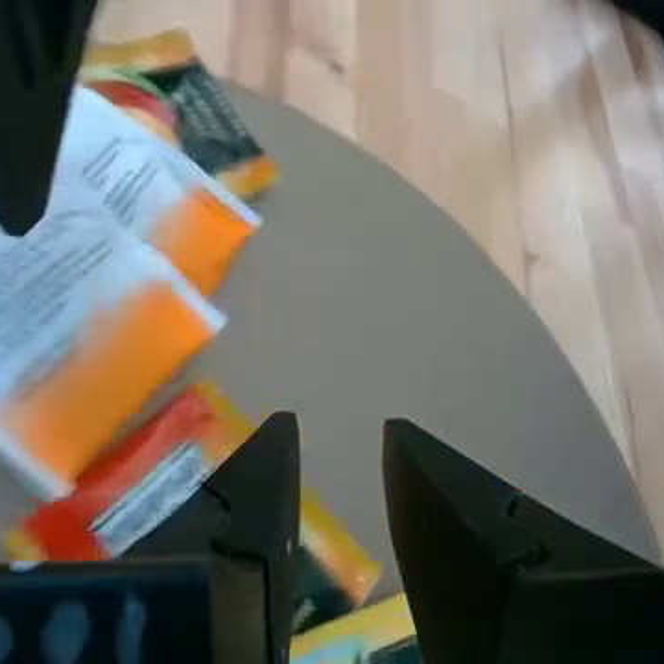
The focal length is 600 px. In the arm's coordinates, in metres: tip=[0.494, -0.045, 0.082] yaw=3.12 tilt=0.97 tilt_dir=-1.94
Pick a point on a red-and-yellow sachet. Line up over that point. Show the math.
Red-and-yellow sachet: at (133, 489)
Going straight down, the gripper lands at: (233, 516)
Error right in the image: about -0.027 m
Error up in the image: about 0.002 m
Image right, in the arm's axes = (cos(yaw), sin(yaw)) = (cos(3.12), sin(3.12)) = (-1.000, 0.022)
Image up, in the arm's axes = (-sin(yaw), cos(yaw)) = (-0.022, -1.000)
Move = error right * image right + error up * image up = -0.027 * (-1.000, 0.022) + 0.002 * (-0.022, -1.000) = (0.027, -0.003) m
New position = tip + move = (0.494, -0.045) + (0.027, -0.003) = (0.521, -0.048) m
Distance to move = sqrt(0.027^2 + (-0.003)^2) = 0.027 m
Lined up to begin with (within 0.02 m)? 0.027 >= 0.02, so no
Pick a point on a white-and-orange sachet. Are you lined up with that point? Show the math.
White-and-orange sachet: at (13, 314)
Going straight down, the gripper lands at: (233, 516)
Error right in the image: about -0.063 m
Error up in the image: about 0.041 m
Image right, in the arm's axes = (cos(yaw), sin(yaw)) = (cos(3.12), sin(3.12)) = (-1.000, 0.022)
Image up, in the arm's axes = (-sin(yaw), cos(yaw)) = (-0.022, -1.000)
Move = error right * image right + error up * image up = -0.063 * (-1.000, 0.022) + 0.041 * (-0.022, -1.000) = (0.062, -0.042) m
New position = tip + move = (0.494, -0.045) + (0.062, -0.042) = (0.556, -0.087) m
Distance to move = sqrt(0.062^2 + (-0.042)^2) = 0.075 m
Lined up (within 0.02 m)? 0.075 >= 0.02, so no
